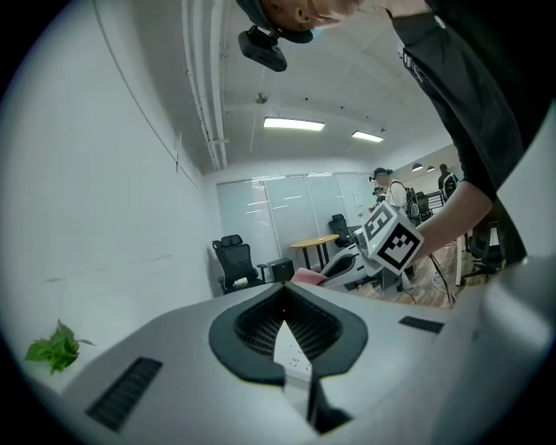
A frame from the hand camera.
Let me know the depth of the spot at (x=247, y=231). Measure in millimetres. 2889 millimetres, roughly.
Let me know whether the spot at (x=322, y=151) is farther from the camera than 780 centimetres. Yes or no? no
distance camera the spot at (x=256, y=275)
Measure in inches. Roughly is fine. 79 inches.
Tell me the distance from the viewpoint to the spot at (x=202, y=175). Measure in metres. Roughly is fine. Around 2.72 metres.
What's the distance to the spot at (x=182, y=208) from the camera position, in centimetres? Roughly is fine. 140 centimetres, roughly.
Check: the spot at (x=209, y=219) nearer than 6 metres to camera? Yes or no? yes
